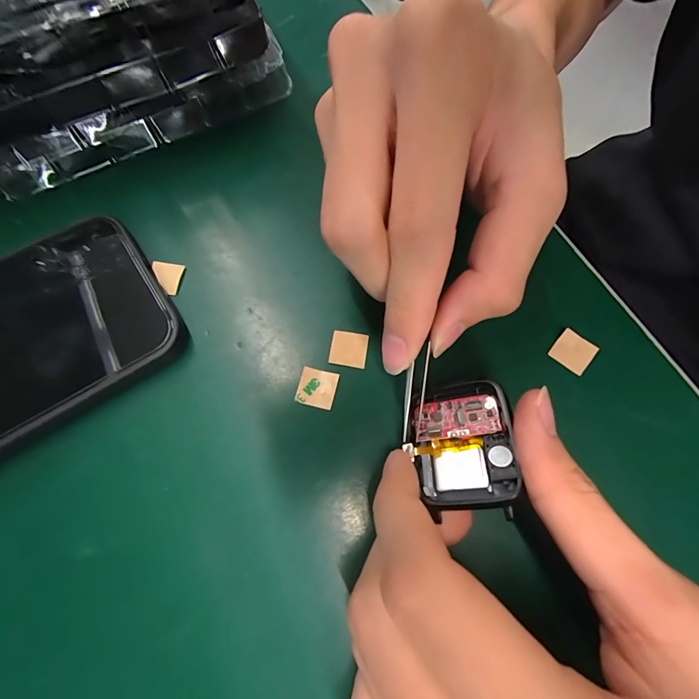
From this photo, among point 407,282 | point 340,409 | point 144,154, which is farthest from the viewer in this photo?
point 340,409

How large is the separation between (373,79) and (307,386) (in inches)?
4.14

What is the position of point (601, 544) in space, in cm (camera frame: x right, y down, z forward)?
(6.7, 5.1, 9.3)

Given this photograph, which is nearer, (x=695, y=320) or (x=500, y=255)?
(x=500, y=255)

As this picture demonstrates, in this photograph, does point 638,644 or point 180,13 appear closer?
point 638,644

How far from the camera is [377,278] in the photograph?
0.399 ft

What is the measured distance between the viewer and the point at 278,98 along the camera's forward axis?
199 millimetres

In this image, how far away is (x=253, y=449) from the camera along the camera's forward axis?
8.48 inches

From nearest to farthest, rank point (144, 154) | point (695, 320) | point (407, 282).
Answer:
point (407, 282)
point (144, 154)
point (695, 320)

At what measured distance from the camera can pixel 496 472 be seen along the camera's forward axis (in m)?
0.113

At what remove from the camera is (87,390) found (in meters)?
0.133

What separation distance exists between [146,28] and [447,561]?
22.5 centimetres

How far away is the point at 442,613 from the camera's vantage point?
0.073m

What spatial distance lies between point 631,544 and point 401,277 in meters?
0.096

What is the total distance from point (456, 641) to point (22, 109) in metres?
0.229

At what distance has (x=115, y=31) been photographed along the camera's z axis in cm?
14.5

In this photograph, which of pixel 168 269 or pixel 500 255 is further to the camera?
pixel 168 269

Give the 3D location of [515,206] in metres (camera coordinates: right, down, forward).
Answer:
(0.054, -0.047, 0.115)

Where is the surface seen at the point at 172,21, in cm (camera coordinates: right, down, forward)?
(-7.7, -14.3, 15.4)

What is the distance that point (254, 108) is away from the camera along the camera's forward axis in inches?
7.73

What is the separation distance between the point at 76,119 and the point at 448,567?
21.4cm

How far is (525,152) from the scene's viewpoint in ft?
0.375

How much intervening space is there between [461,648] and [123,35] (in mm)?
236
